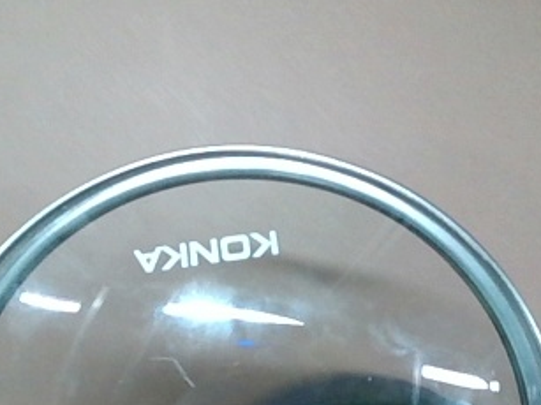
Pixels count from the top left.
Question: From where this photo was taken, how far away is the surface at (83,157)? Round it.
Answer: It's about 0.32 m away.

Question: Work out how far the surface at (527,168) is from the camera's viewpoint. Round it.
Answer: 0.33 m or so.

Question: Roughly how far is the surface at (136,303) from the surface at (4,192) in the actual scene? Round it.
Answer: Around 0.14 m, point to point.

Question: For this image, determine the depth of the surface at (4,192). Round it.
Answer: Roughly 0.32 m.

